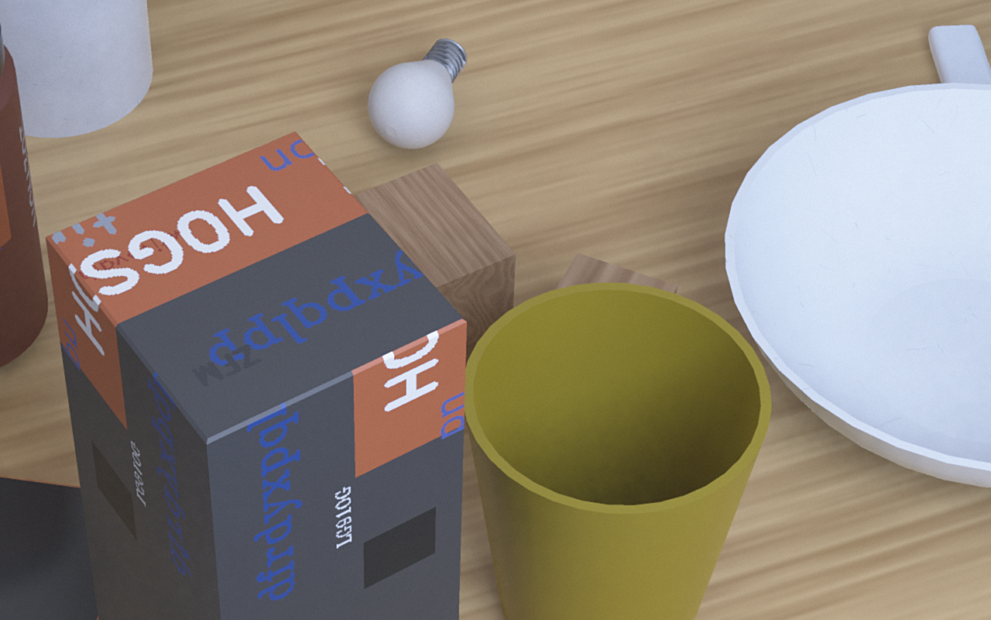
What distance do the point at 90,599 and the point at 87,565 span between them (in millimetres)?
13

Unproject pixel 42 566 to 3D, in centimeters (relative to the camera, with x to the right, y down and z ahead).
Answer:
(-13.7, 7.8, 79.0)

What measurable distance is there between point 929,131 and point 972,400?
100 mm

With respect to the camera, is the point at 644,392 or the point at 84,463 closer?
the point at 84,463

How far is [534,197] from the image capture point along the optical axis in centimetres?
91.8

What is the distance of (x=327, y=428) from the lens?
1.974 ft

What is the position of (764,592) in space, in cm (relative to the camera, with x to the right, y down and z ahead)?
(8.2, 8.7, 80.1)

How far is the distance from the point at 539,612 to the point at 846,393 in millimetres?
150

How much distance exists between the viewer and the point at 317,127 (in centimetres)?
94.0

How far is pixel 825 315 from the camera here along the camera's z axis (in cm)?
87.2

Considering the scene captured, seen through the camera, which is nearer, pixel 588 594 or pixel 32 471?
pixel 588 594

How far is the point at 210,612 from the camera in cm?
63.1

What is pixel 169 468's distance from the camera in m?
0.61

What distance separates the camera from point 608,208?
915mm

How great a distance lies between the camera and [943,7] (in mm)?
996

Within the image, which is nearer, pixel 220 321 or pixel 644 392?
pixel 220 321

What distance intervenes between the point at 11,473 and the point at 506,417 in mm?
168
